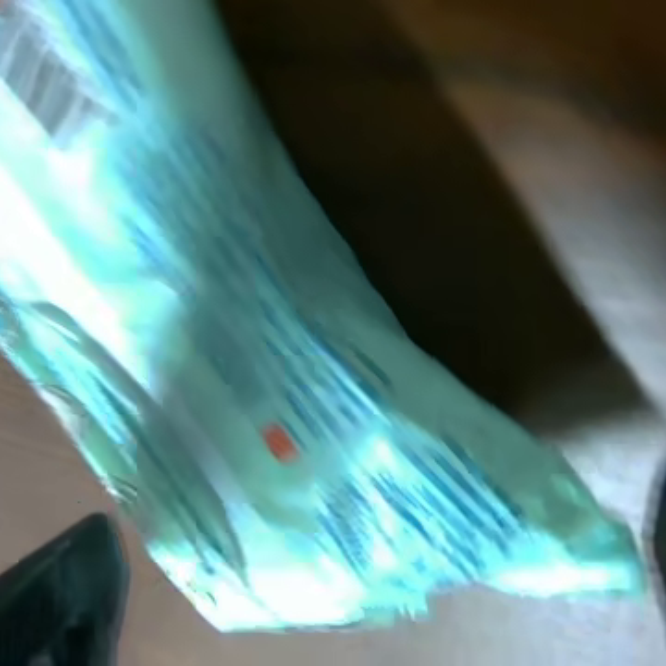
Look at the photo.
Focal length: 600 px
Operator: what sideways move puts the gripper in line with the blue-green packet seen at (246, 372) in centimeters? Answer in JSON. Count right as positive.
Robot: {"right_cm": -1.6}
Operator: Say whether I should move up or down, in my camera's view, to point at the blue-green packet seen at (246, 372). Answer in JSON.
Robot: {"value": "up"}
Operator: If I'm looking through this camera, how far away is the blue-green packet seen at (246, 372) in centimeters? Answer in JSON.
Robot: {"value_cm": 8.1}
